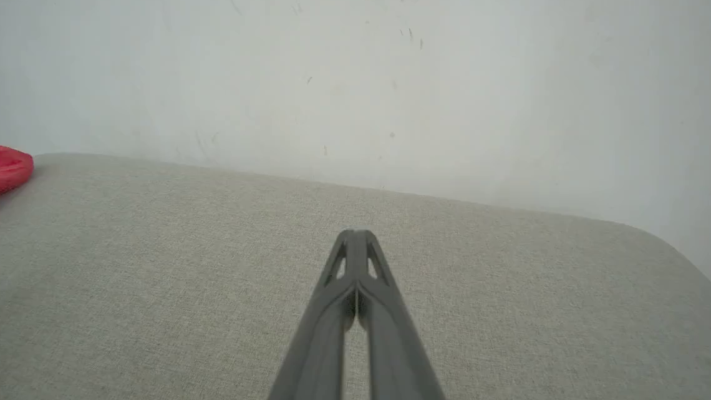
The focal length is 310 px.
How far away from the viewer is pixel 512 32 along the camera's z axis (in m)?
0.440

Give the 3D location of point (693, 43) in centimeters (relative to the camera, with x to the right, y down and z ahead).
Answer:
(48.5, -22.5, 40.7)

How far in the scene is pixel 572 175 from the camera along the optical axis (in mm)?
548

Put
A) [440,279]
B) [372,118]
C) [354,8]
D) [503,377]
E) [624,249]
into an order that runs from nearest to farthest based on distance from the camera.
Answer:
1. [503,377]
2. [440,279]
3. [624,249]
4. [354,8]
5. [372,118]

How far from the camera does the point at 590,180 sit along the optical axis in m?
0.547

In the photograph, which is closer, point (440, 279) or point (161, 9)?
point (440, 279)

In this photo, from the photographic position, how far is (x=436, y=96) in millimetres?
507

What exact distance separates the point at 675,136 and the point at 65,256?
0.849 meters

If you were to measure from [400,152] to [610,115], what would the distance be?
0.345 meters

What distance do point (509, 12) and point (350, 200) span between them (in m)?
0.350

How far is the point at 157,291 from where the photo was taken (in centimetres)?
26.5

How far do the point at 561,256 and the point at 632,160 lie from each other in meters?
0.312

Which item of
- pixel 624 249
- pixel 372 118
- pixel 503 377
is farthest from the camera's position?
pixel 372 118

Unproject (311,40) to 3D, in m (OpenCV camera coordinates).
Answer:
(-0.071, -0.254, 0.489)

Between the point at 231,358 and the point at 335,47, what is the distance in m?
0.450

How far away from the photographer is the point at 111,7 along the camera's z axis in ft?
1.654

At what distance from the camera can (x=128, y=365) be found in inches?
8.40

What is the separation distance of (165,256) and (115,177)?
9.14 inches

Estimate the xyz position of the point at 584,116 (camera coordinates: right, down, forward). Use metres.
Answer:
(0.372, -0.136, 0.489)

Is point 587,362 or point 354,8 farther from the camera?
point 354,8

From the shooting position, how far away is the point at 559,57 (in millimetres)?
448

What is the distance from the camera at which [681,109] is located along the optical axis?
45.8 cm
